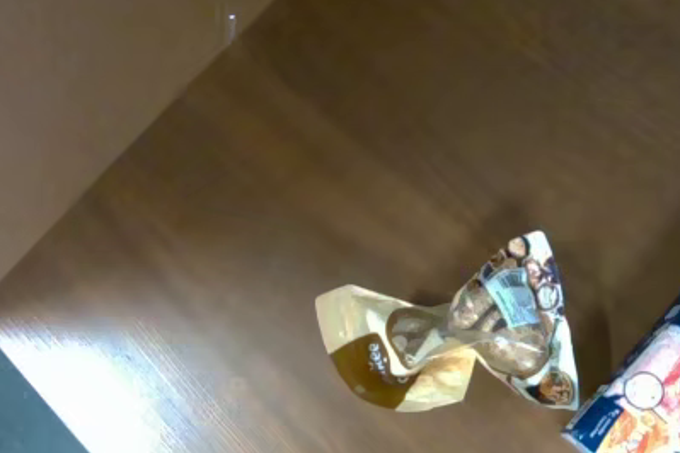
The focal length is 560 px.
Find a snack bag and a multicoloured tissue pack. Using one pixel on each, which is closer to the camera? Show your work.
Snack bag: at (403, 348), depth ≈ 43.7 cm
Multicoloured tissue pack: at (653, 414), depth ≈ 39.3 cm
Comparison: 39.3 < 43.7
Closer: multicoloured tissue pack
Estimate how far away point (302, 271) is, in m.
0.51
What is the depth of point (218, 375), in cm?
50.3
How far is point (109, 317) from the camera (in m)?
0.53
